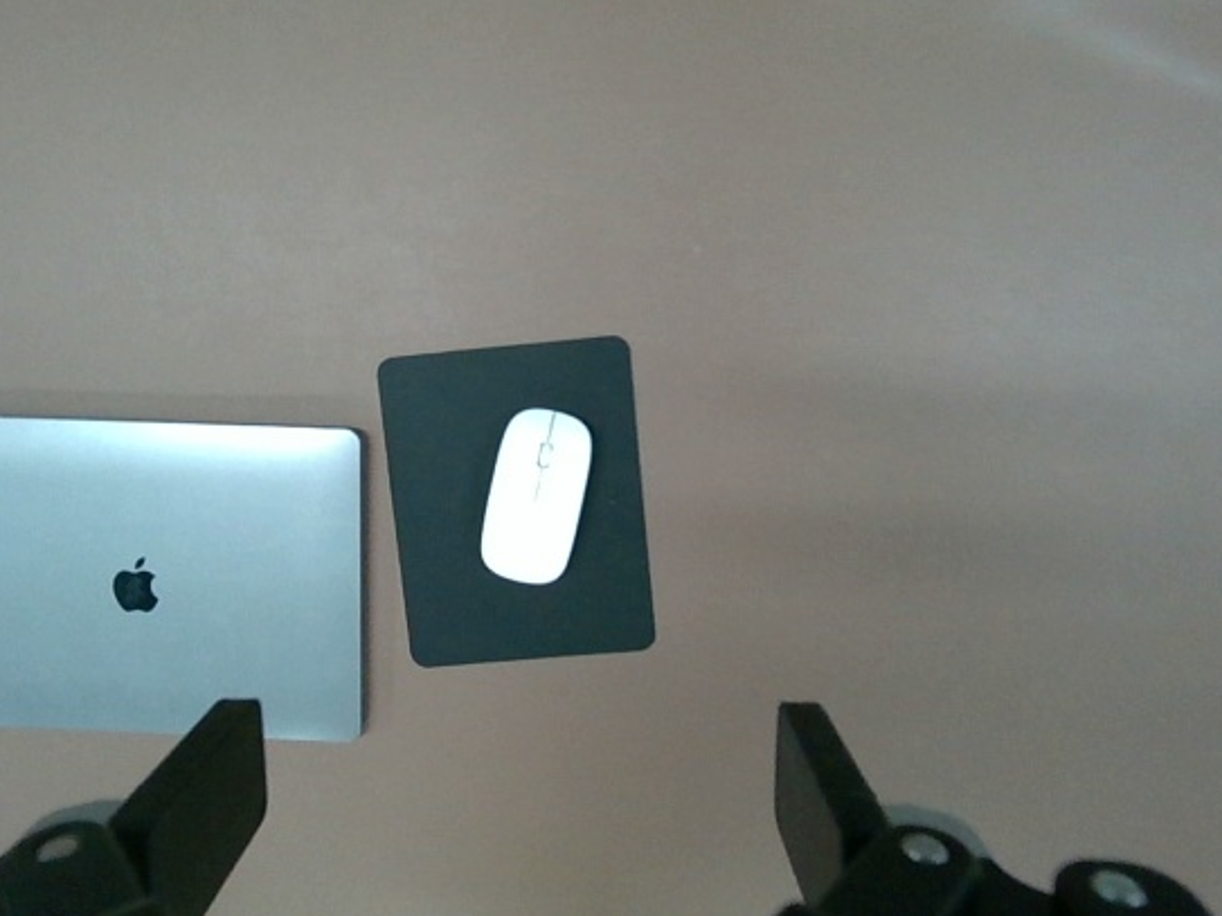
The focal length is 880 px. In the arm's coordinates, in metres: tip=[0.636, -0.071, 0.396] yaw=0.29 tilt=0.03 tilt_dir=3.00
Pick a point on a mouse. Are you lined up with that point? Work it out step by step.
Mouse: at (538, 498)
Spot straight below the gripper: (575, 469)
Error right in the picture ≈ -0.023 m
Error up in the picture ≈ -0.018 m
Picture right, in the arm's axes = (cos(yaw), sin(yaw)) = (cos(0.29), sin(0.29)) = (0.958, 0.286)
Picture up, in the arm's axes = (-sin(yaw), cos(yaw)) = (-0.286, 0.958)
Move = error right × picture right + error up × picture up = -0.023 × (0.958, 0.286) + (-0.018) × (-0.286, 0.958) = (-0.017, -0.024) m
Target = tip + move = (0.636, -0.071) + (-0.017, -0.024) = (0.619, -0.095) m
Length of the move = √((-0.017)² + (-0.024)²) = 0.029 m
Lined up (within 0.02 m)? 0.029 ≥ 0.02, so no
